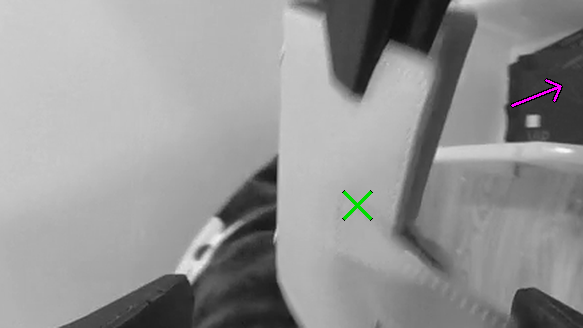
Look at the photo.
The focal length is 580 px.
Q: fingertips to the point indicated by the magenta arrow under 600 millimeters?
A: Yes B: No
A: A
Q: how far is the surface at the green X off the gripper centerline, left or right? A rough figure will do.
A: Right: 4 millimeters
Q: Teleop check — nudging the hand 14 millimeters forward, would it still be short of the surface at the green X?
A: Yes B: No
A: A
